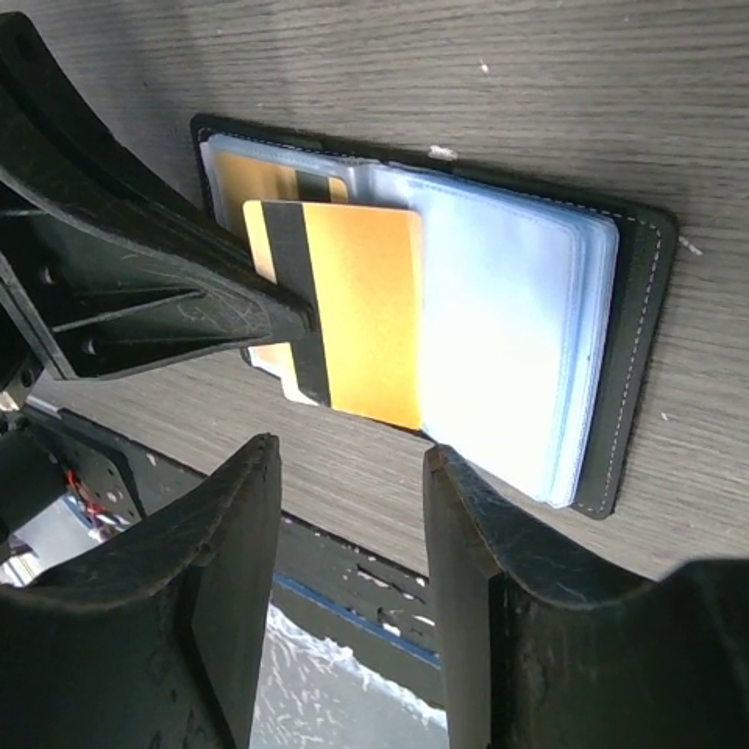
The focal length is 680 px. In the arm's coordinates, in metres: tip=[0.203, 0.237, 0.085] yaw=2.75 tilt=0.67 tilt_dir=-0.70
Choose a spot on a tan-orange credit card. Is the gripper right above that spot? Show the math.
Tan-orange credit card: pixel (339, 248)
Spot straight below the gripper: (490, 324)
Offset right in the picture: about -0.049 m
Offset up in the picture: about 0.009 m
Picture right, in the arm's axes = (cos(yaw), sin(yaw)) = (cos(2.75), sin(2.75)) = (-0.924, 0.382)
Picture up, in the arm's axes = (-sin(yaw), cos(yaw)) = (-0.382, -0.924)
Move = offset right * picture right + offset up * picture up = -0.049 * (-0.924, 0.382) + 0.009 * (-0.382, -0.924) = (0.042, -0.027) m
Goal = tip + move = (0.203, 0.237) + (0.042, -0.027) = (0.245, 0.210) m
Length of the move = sqrt(0.042^2 + (-0.027)^2) = 0.050 m
Lined up (within 0.02 m)? 0.050 >= 0.02, so no
